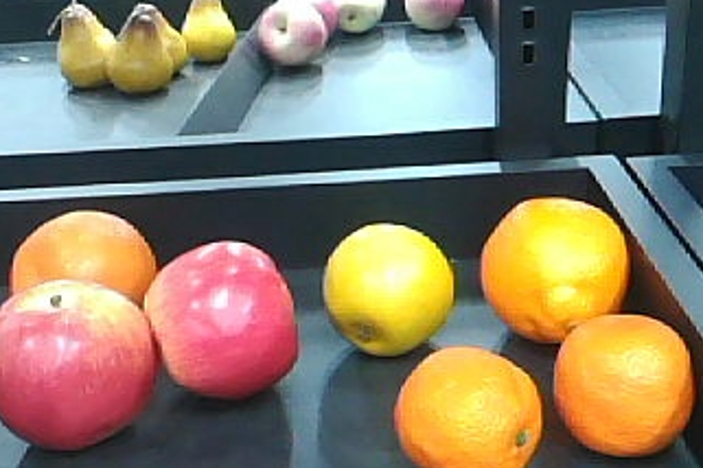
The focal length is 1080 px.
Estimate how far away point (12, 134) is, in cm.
119.9
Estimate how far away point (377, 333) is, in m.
0.679
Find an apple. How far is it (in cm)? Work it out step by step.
Position in the image: (66, 357)
Endpoints: (42, 285), (94, 443)
Size in the image = √((94 - 42)² + (443 - 285)²) = 166 px
Actual size ≈ 9.4 cm
Distance = focal length × actual size / size in the image = 1080 × 9.4 / 166 = 61.2 cm
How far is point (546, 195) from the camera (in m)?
0.823
